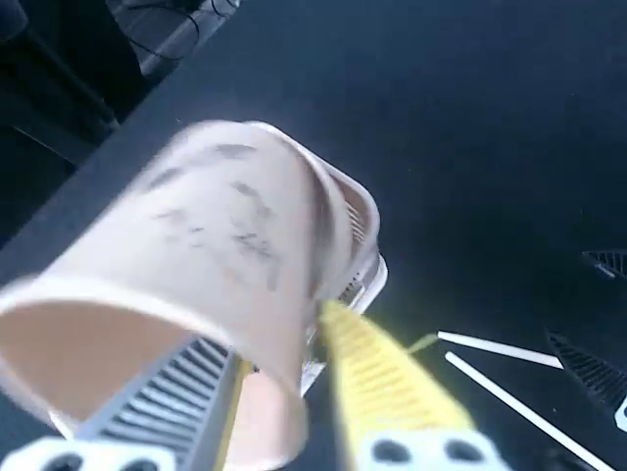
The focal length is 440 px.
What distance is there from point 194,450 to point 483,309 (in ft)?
0.86

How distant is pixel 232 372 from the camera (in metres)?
0.10

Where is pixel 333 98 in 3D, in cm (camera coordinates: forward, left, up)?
(35.4, -2.5, 10.3)

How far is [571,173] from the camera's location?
0.988ft

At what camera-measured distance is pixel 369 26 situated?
35.7cm

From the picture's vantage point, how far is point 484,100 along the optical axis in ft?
1.07

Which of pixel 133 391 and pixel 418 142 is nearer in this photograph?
pixel 133 391

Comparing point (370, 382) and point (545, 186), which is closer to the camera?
point (370, 382)

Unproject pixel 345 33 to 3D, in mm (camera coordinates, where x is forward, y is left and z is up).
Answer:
(361, -35, 157)

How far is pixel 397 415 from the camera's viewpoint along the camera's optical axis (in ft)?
0.28

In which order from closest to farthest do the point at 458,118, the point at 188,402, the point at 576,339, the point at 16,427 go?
the point at 188,402
the point at 576,339
the point at 458,118
the point at 16,427

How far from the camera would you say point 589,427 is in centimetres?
26.9

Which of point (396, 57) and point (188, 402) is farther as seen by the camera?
point (396, 57)

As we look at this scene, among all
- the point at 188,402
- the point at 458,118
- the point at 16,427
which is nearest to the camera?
the point at 188,402

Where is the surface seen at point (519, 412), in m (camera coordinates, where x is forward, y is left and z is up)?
(0.281, -0.136, -0.115)

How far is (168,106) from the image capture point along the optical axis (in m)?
0.40

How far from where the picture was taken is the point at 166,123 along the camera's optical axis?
39.2 cm

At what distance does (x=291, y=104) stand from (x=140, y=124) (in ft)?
0.46

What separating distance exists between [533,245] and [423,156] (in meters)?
0.10

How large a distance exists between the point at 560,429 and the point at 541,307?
0.07 m

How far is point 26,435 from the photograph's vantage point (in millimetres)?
368

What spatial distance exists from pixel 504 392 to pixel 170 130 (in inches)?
12.82

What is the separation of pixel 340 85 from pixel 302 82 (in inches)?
1.26
